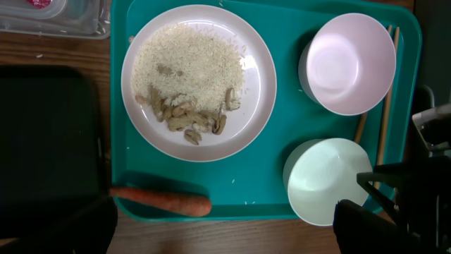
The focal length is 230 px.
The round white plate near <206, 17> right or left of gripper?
left

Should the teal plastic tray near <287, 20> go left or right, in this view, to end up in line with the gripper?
left

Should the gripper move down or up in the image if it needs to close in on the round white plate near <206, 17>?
up

